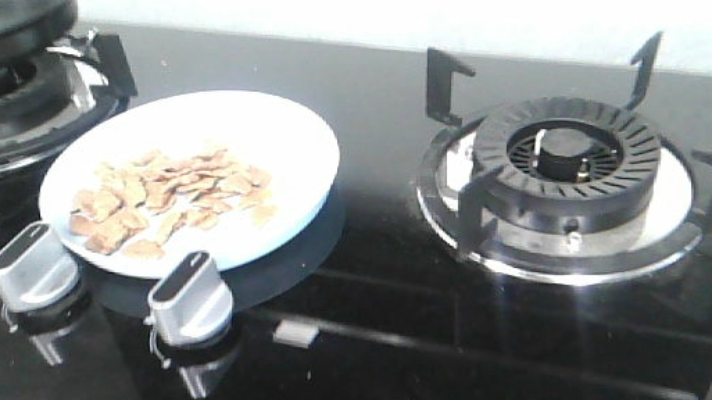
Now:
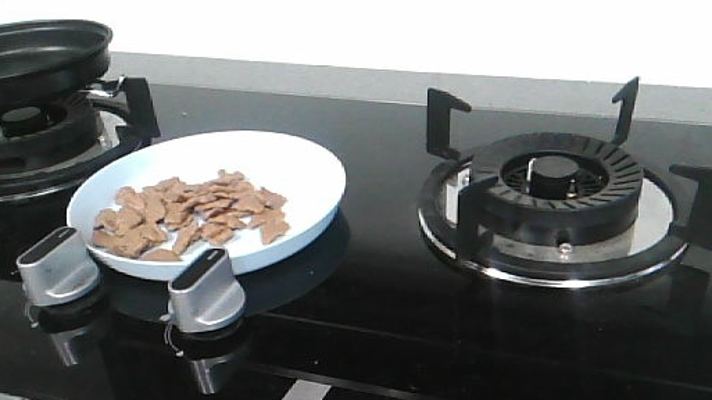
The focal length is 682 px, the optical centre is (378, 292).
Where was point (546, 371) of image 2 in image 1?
[550, 383]
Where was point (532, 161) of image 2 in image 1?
[541, 134]
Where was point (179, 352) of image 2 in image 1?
[166, 361]
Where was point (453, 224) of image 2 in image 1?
[454, 207]
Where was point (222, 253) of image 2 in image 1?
[206, 257]
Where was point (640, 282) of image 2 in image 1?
[652, 277]
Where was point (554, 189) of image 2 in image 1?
[564, 168]
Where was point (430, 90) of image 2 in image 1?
[431, 50]
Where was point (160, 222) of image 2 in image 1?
[140, 206]
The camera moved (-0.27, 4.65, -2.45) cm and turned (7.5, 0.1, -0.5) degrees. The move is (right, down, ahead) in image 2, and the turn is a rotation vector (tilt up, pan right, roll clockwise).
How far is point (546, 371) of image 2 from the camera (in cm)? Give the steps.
In image 1: (550, 383)
Lens distortion: small
With the camera's turn undone = (550, 383) rotated by (-7.5, -0.1, 0.5) degrees = (552, 478)
Shift in y = 478 - 371 = 107 px
Pixels from centre = 478 - 292 = 186 px
Depth = (focal length × move down - pixels from centre × move ahead) / shift = (682 × 4.65 - 186 × (-2.45)) / 107 = (3171.3 - (-455.7)) / 107 = 3627 / 107 = 33.9 cm
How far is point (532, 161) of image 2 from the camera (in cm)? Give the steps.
In image 1: (541, 134)
Lens distortion: small
With the camera's turn undone = (541, 134) rotated by (-7.5, -0.1, 0.5) degrees = (537, 227)
Shift in y = 227 - 161 = 66 px
Pixels from centre = 227 - 292 = -65 px
Depth = (focal length × move down - pixels from centre × move ahead) / shift = (682 × 4.65 - (-65) × (-2.45)) / 66 = (3171.3 - 159.25) / 66 = 3012.05 / 66 = 45.6 cm
